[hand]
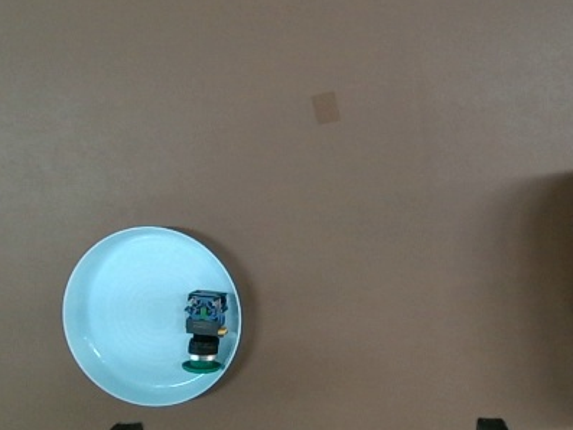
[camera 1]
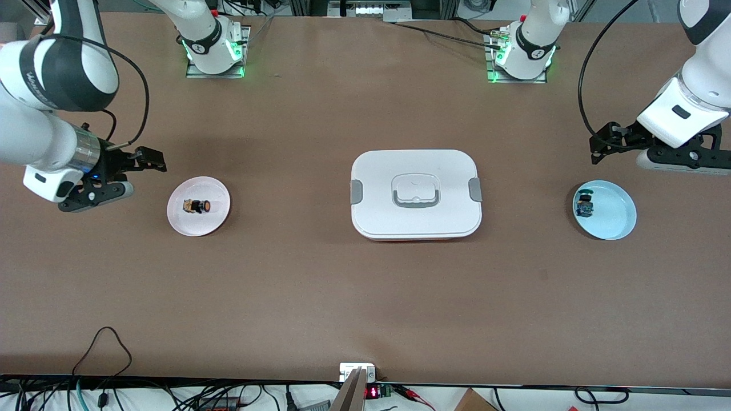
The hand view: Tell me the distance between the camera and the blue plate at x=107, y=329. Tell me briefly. 58.4 cm from the camera.
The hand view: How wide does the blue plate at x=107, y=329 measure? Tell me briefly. roughly 18.4 cm
